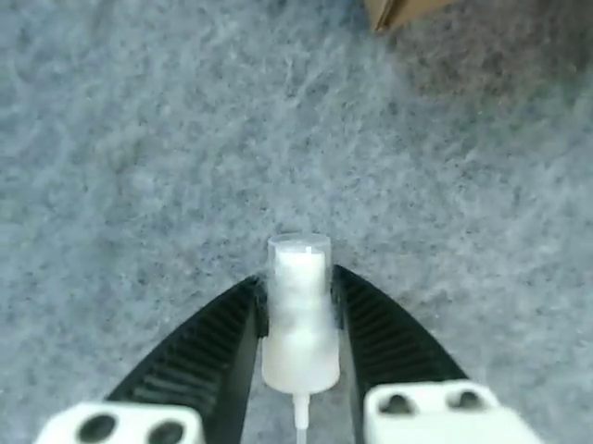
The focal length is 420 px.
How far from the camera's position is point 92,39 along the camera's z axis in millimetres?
119

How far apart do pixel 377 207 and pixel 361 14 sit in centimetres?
5.2

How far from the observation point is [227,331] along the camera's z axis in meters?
0.105

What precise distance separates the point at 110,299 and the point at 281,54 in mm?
94

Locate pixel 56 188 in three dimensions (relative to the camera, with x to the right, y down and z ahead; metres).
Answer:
(-0.074, -0.010, 0.130)

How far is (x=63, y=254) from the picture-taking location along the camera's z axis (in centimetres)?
13.6

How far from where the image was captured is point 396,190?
121 millimetres

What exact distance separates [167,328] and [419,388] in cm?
8.8

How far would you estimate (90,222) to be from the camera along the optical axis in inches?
5.19

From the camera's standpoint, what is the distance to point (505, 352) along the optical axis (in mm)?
129

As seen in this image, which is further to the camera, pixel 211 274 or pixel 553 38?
pixel 211 274

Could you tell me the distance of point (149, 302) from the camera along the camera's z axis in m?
0.137

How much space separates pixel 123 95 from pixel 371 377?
3.98 inches

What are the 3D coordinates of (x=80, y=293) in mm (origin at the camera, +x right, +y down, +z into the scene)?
(-71, 24, 138)

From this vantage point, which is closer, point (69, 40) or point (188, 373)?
point (188, 373)

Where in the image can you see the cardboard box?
[398,10]

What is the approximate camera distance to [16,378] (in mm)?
149
